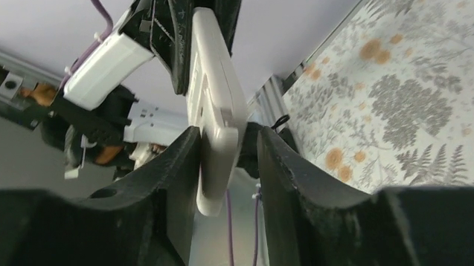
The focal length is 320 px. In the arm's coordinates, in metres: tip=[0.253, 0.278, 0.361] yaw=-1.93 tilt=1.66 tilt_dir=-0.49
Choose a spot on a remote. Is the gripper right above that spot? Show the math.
Remote: at (214, 95)
Going straight down, the gripper lands: below the image
Gap right in the image ≈ 0.015 m
Gap up in the image ≈ -0.001 m
Image right, in the arm's axes = (cos(yaw), sin(yaw)) = (cos(-1.93), sin(-1.93)) = (-0.352, -0.936)
Image up, in the arm's axes = (-sin(yaw), cos(yaw)) = (0.936, -0.352)
Move = gap right × image right + gap up × image up = 0.015 × (-0.352, -0.936) + (-0.001) × (0.936, -0.352) = (-0.006, -0.014) m
New position = tip + move = (0.253, 0.278) + (-0.006, -0.014) = (0.247, 0.264) m
Distance to move = √((-0.006)² + (-0.014)²) = 0.015 m
Lined up (within 0.02 m)? 0.015 < 0.02, so yes
